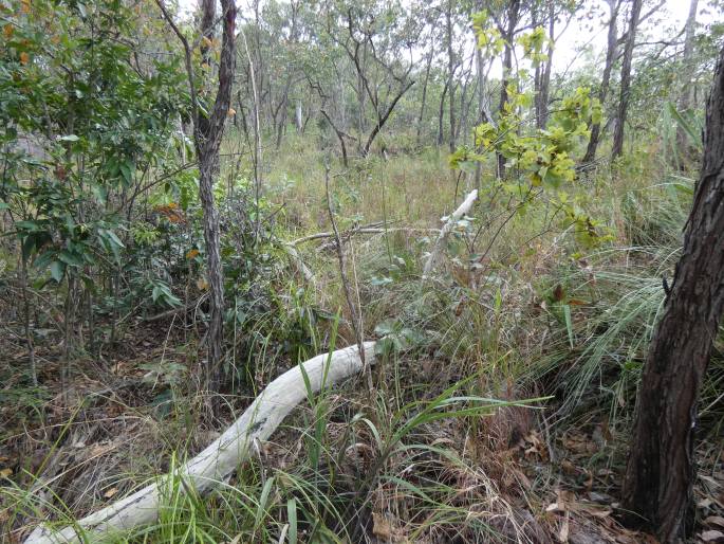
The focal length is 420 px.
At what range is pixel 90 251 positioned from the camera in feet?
6.27

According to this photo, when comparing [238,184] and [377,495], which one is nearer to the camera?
[377,495]

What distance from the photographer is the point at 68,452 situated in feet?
6.07

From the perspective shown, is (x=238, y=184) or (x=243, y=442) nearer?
(x=243, y=442)

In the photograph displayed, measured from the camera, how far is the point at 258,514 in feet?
4.33

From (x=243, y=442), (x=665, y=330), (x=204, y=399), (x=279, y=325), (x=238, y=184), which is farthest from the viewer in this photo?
(x=238, y=184)

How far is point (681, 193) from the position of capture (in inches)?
115

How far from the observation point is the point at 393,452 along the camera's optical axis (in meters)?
1.49

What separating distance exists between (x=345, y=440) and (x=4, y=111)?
1.99m

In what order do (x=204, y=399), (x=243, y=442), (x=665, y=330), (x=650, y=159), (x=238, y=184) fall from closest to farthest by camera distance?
(x=665, y=330)
(x=243, y=442)
(x=204, y=399)
(x=238, y=184)
(x=650, y=159)

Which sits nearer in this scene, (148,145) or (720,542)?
(720,542)

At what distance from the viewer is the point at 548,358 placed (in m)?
2.10

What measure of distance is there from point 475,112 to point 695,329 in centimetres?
1341

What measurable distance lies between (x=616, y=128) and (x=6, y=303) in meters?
6.97

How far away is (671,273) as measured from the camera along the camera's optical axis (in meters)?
2.19

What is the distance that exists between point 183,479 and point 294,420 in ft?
2.05

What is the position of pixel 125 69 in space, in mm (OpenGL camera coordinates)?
(-1153, 985, -2055)

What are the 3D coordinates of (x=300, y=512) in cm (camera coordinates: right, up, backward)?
(-23, -90, -158)

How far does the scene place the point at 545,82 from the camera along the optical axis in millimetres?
9625

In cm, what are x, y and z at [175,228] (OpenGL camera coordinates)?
(-123, 29, -278)

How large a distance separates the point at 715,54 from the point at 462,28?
833 centimetres

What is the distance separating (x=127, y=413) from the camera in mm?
2049

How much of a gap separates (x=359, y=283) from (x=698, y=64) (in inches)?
151
